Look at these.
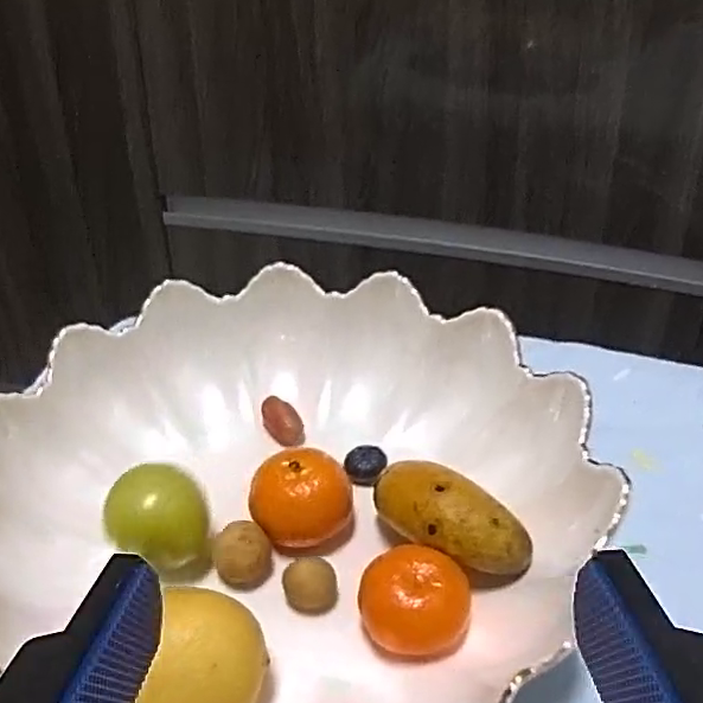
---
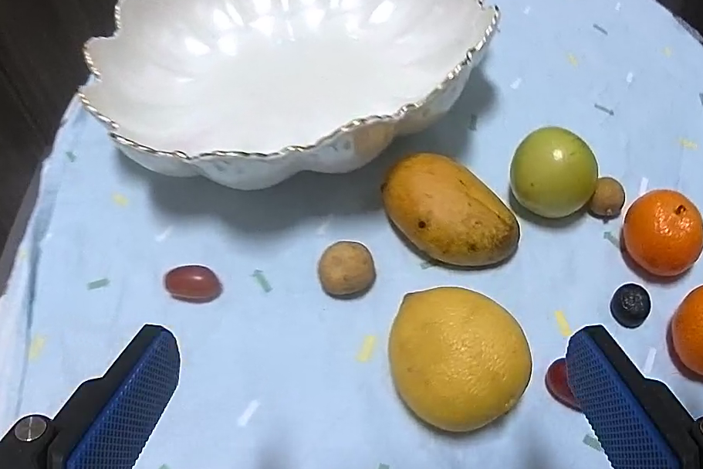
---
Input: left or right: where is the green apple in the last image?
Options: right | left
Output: right
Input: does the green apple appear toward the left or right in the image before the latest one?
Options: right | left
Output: left
